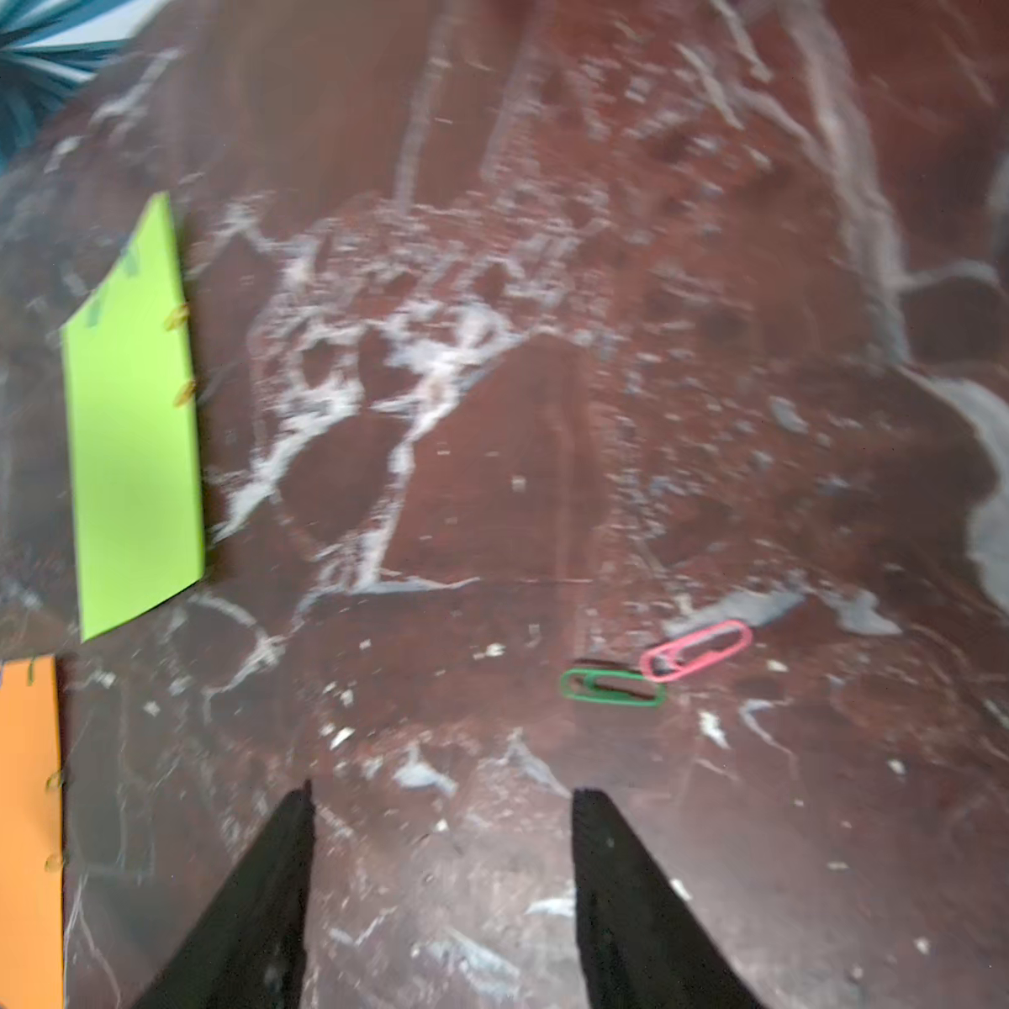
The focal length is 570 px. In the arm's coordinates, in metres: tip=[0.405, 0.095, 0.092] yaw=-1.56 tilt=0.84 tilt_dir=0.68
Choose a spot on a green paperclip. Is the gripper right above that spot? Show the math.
Green paperclip: at (611, 688)
Where the gripper would land: (605, 729)
Error right in the image ~ 0.003 m
Error up in the image ~ 0.011 m
Image right, in the arm's axes = (cos(yaw), sin(yaw)) = (cos(-1.56), sin(-1.56)) = (0.011, -1.000)
Image up, in the arm's axes = (-sin(yaw), cos(yaw)) = (1.000, 0.011)
Move = error right * image right + error up * image up = 0.003 * (0.011, -1.000) + 0.011 * (1.000, 0.011) = (0.011, -0.003) m
Target = tip + move = (0.405, 0.095) + (0.011, -0.003) = (0.416, 0.092) m
Length of the move = sqrt(0.011**2 + (-0.003)**2) = 0.011 m
Lined up (within 0.02 m)? 0.011 < 0.02, so yes
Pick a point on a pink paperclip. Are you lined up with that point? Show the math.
Pink paperclip: at (698, 650)
Where the gripper would land: (605, 729)
Error right in the image ~ 0.026 m
Error up in the image ~ 0.022 m
Image right, in the arm's axes = (cos(yaw), sin(yaw)) = (cos(-1.56), sin(-1.56)) = (0.011, -1.000)
Image up, in the arm's axes = (-sin(yaw), cos(yaw)) = (1.000, 0.011)
Move = error right * image right + error up * image up = 0.026 * (0.011, -1.000) + 0.022 * (1.000, 0.011) = (0.022, -0.026) m
Target = tip + move = (0.405, 0.095) + (0.022, -0.026) = (0.427, 0.069) m
Length of the move = sqrt(0.022**2 + (-0.026)**2) = 0.034 m
Lined up (within 0.02 m)? 0.034 >= 0.02, so no
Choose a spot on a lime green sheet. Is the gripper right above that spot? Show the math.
Lime green sheet: at (134, 455)
Where the gripper would land: (605, 729)
Error right in the image ~ -0.273 m
Error up in the image ~ 0.109 m
Image right, in the arm's axes = (cos(yaw), sin(yaw)) = (cos(-1.56), sin(-1.56)) = (0.011, -1.000)
Image up, in the arm's axes = (-sin(yaw), cos(yaw)) = (1.000, 0.011)
Move = error right * image right + error up * image up = -0.273 * (0.011, -1.000) + 0.109 * (1.000, 0.011) = (0.106, 0.274) m
Target = tip + move = (0.405, 0.095) + (0.106, 0.274) = (0.511, 0.369) m
Length of the move = sqrt(0.106**2 + 0.274**2) = 0.294 m
Lined up (within 0.02 m)? 0.294 >= 0.02, so no
